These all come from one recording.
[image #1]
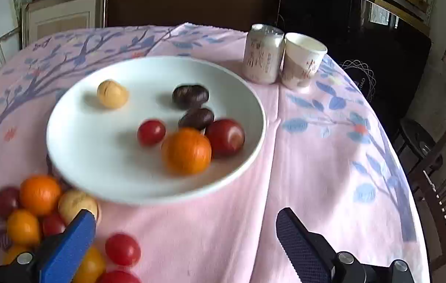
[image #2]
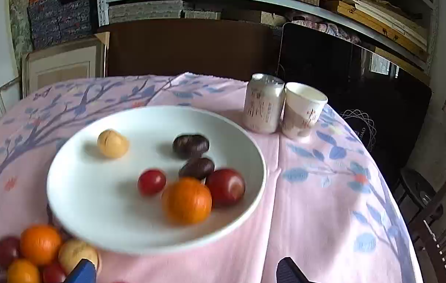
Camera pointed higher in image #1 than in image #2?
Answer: No
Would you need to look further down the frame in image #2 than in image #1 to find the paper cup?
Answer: Yes
